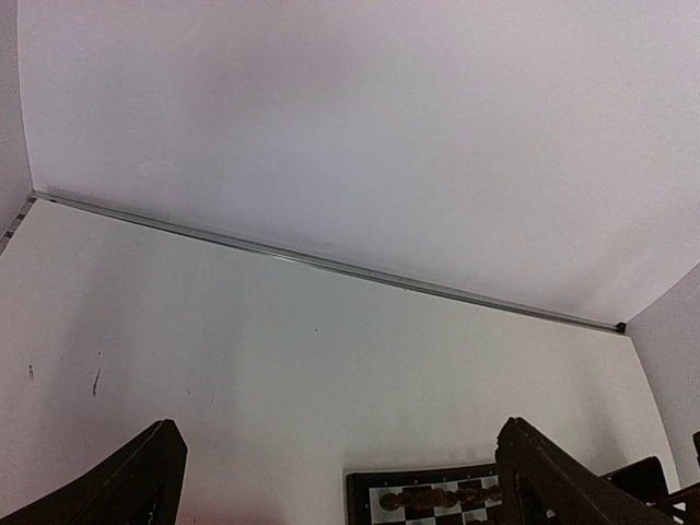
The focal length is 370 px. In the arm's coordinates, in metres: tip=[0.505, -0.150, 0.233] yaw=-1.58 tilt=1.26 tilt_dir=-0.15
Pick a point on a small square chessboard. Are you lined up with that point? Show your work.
Small square chessboard: at (365, 487)
Spot straight below the gripper: (224, 509)
Error right in the picture ≈ 0.114 m
Error up in the picture ≈ 0.030 m
Picture right, in the arm's axes = (cos(yaw), sin(yaw)) = (cos(-1.58), sin(-1.58)) = (-0.009, -1.000)
Picture up, in the arm's axes = (-sin(yaw), cos(yaw)) = (1.000, -0.009)
Move = error right × picture right + error up × picture up = 0.114 × (-0.009, -1.000) + 0.030 × (1.000, -0.009) = (0.029, -0.114) m
New position = tip + move = (0.505, -0.150) + (0.029, -0.114) = (0.534, -0.264) m
Length of the move = √(0.029² + (-0.114)²) = 0.118 m
Lined up (within 0.02 m)? 0.118 ≥ 0.02, so no
